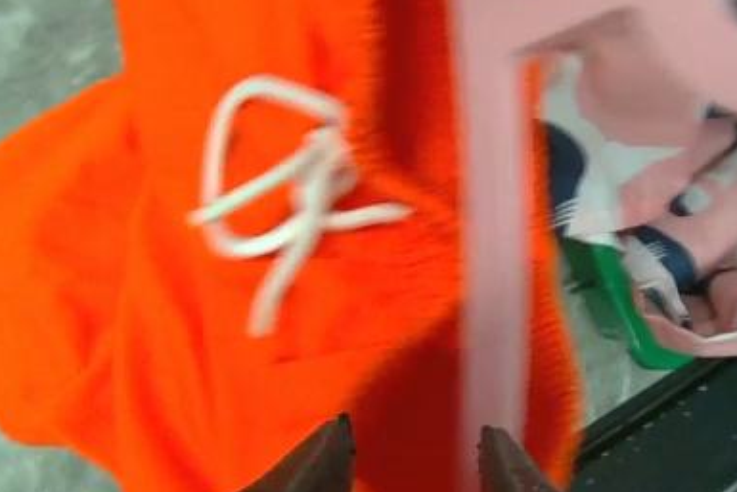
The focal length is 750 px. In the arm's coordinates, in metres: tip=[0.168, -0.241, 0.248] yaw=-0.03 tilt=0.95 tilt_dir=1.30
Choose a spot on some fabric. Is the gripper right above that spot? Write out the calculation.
Fabric: at (106, 318)
Going straight down, the gripper lands at: (291, 401)
Error right in the image ≈ -0.084 m
Error up in the image ≈ 0.038 m
Image right, in the arm's axes = (cos(yaw), sin(yaw)) = (cos(-0.03), sin(-0.03)) = (1.000, -0.030)
Image up, in the arm's axes = (-sin(yaw), cos(yaw)) = (0.030, 1.000)
Move = error right * image right + error up * image up = -0.084 * (1.000, -0.030) + 0.038 * (0.030, 1.000) = (-0.083, 0.041) m
Goal = tip + move = (0.168, -0.241) + (-0.083, 0.041) = (0.085, -0.200) m
Length of the move = sqrt((-0.083)^2 + 0.041^2) = 0.093 m
Lined up (within 0.02 m)? 0.093 >= 0.02, so no
